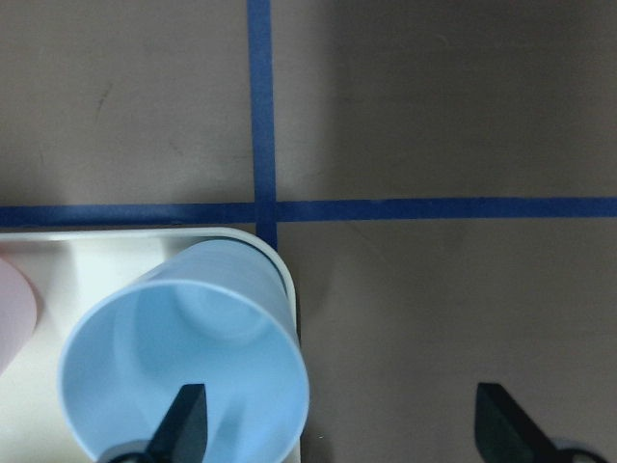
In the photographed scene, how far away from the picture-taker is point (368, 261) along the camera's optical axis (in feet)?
0.71

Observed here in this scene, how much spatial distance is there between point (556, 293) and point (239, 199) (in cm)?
16.5

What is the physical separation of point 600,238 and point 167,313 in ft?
0.69

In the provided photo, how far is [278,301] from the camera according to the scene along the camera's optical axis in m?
0.16

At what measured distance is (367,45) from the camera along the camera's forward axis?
0.19 metres

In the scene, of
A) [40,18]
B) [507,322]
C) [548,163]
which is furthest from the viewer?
[507,322]

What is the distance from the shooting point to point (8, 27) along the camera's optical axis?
185 millimetres

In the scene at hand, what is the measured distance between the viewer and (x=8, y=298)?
0.626 feet

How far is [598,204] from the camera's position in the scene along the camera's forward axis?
0.21 meters

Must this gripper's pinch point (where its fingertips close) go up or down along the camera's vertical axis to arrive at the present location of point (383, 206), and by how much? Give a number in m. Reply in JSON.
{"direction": "up", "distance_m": 0.070}

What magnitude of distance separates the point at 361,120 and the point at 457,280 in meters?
0.09

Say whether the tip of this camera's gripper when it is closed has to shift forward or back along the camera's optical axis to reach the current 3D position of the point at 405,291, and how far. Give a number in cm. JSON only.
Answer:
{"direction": "forward", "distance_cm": 6.2}

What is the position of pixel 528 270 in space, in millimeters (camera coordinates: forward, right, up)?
(221, 108, -18)

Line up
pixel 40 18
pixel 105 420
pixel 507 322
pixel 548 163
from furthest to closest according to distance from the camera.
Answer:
pixel 507 322
pixel 548 163
pixel 40 18
pixel 105 420

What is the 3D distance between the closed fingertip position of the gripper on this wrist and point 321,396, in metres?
0.08

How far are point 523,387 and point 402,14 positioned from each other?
0.20m

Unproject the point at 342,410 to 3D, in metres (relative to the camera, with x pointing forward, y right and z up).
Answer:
(0.239, 0.017, -0.095)

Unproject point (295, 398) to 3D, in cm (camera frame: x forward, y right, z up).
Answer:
(15.0, -0.5, -5.6)

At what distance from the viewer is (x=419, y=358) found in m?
0.23

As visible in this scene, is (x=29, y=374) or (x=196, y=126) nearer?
(x=196, y=126)

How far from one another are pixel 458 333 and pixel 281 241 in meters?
0.10

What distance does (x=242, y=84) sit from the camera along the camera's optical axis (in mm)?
194

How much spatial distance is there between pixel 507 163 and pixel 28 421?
0.27 metres

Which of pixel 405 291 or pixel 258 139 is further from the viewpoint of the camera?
pixel 405 291

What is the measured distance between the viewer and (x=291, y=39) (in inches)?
7.48

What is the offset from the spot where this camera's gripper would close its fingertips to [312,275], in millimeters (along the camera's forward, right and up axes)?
(58, -11, 37)

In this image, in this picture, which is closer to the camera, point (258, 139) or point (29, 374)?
point (258, 139)
